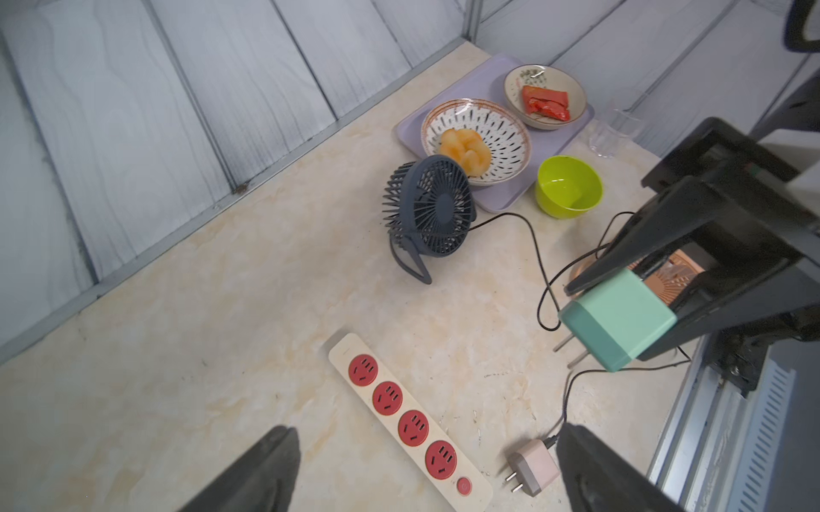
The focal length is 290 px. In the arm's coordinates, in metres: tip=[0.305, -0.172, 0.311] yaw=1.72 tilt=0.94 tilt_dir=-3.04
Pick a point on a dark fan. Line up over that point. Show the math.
Dark fan: pixel (428, 196)
Where the gripper would land: (403, 424)
Gap right in the image: about 0.028 m
Gap up in the image: about 0.251 m
Image right, in the arm's axes = (cos(yaw), sin(yaw)) = (cos(1.72), sin(1.72)) = (-0.149, 0.989)
Image up, in the arm's axes = (-sin(yaw), cos(yaw)) = (-0.989, -0.149)
Move = gap right * image right + gap up * image up = 0.028 * (-0.149, 0.989) + 0.251 * (-0.989, -0.149) = (-0.252, -0.010) m
Goal = tip + move = (0.305, -0.172) + (-0.252, -0.010) = (0.053, -0.182) m
Length of the move = sqrt((-0.252)^2 + (-0.010)^2) = 0.252 m
Lined up before the move (within 0.02 m)? 0.252 >= 0.02, so no
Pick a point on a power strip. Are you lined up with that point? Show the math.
Power strip: pixel (440, 459)
Where the gripper would land: (403, 424)
Gap right in the image: about 0.042 m
Gap up in the image: about -0.034 m
Image right, in the arm's axes = (cos(yaw), sin(yaw)) = (cos(1.72), sin(1.72)) = (-0.149, 0.989)
Image up, in the arm's axes = (-sin(yaw), cos(yaw)) = (-0.989, -0.149)
Move = gap right * image right + gap up * image up = 0.042 * (-0.149, 0.989) + (-0.034) * (-0.989, -0.149) = (0.027, 0.047) m
Goal = tip + move = (0.305, -0.172) + (0.027, 0.047) = (0.332, -0.125) m
Length of the move = sqrt(0.027^2 + 0.047^2) = 0.054 m
Lined up (within 0.02 m)? 0.054 >= 0.02, so no
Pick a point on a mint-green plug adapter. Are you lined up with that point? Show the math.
Mint-green plug adapter: pixel (619, 317)
Where the gripper would land: (403, 424)
Gap right in the image: about 0.109 m
Gap up in the image: about 0.048 m
Image right, in the arm's axes = (cos(yaw), sin(yaw)) = (cos(1.72), sin(1.72)) = (-0.149, 0.989)
Image up, in the arm's axes = (-sin(yaw), cos(yaw)) = (-0.989, -0.149)
Move = gap right * image right + gap up * image up = 0.109 * (-0.149, 0.989) + 0.048 * (-0.989, -0.149) = (-0.064, 0.101) m
Goal = tip + move = (0.305, -0.172) + (-0.064, 0.101) = (0.241, -0.071) m
Length of the move = sqrt((-0.064)^2 + 0.101^2) = 0.120 m
Lined up (within 0.02 m)? 0.120 >= 0.02, so no
